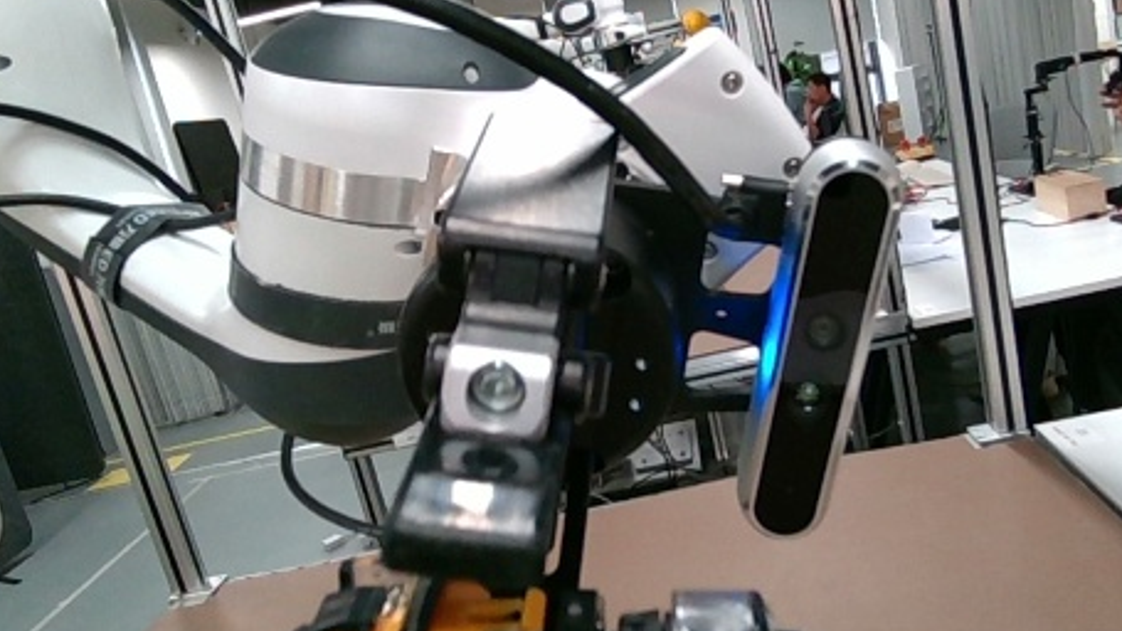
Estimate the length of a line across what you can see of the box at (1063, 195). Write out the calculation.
Physical size ≈ 17.8 cm
Endpoints: (1036, 199), (1106, 189)
Size in pixels = √((1106 − 1036)² + (199 − 189)²) = 71 px
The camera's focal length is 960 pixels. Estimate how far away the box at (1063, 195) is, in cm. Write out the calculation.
Depth = focal length × physical size / size in pixels = 960 × 17.8 / 71 = 240.7 cm
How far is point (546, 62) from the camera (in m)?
0.189
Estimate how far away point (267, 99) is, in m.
0.278
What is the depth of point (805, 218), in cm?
20.8
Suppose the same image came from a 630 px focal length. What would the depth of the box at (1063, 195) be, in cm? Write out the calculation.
Depth = focal length × physical size / size in pixels = 630 × 17.8 / 71 = 157.9 cm
